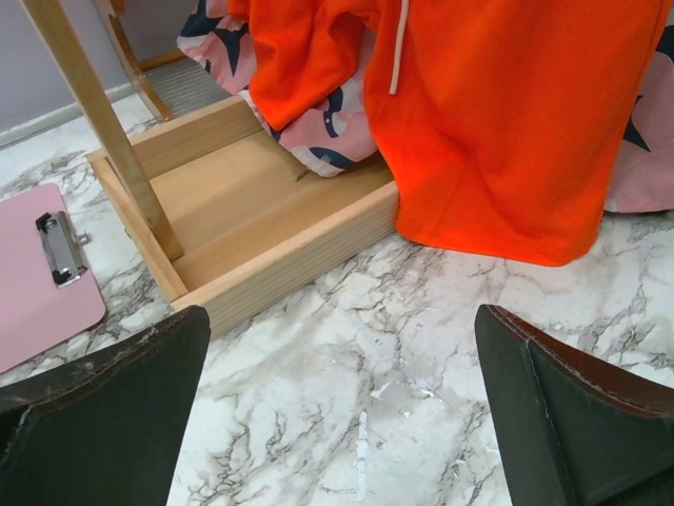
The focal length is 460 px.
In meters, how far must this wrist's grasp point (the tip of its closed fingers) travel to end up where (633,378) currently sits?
0.085

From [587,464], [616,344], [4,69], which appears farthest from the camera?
[4,69]

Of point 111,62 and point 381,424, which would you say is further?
point 111,62

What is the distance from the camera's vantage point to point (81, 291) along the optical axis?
0.427m

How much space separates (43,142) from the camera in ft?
1.898

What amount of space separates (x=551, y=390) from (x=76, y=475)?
90 mm

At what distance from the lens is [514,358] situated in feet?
0.363

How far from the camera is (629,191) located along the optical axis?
42.3cm

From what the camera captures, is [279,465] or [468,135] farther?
[468,135]

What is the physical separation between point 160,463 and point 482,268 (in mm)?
356

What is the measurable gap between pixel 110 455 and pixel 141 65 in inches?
25.32

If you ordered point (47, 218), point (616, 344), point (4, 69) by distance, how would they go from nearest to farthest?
point (616, 344) < point (47, 218) < point (4, 69)

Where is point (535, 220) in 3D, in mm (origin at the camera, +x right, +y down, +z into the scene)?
(184, -30, 409)

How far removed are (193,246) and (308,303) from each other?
13.1cm

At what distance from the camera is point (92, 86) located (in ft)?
1.022

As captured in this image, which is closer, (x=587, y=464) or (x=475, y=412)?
(x=587, y=464)

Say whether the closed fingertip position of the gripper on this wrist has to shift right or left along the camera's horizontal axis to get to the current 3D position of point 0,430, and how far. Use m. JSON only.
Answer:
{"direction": "left", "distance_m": 0.049}

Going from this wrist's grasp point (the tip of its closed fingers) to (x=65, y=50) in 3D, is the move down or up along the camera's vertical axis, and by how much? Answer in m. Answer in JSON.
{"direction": "up", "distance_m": 0.146}

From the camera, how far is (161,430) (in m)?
0.115

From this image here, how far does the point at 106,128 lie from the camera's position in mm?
330

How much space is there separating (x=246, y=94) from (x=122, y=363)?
473 mm

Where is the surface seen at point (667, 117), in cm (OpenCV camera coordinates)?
(28.5, -11.7, 37.2)

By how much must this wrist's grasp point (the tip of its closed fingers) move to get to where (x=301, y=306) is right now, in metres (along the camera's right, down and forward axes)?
(-0.033, 0.026, 0.256)

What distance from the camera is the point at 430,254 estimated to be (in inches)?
17.03

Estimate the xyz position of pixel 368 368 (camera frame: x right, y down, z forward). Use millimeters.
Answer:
(26, 93, 365)

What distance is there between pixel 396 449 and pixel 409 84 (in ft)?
1.065

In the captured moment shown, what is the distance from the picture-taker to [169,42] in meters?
0.641
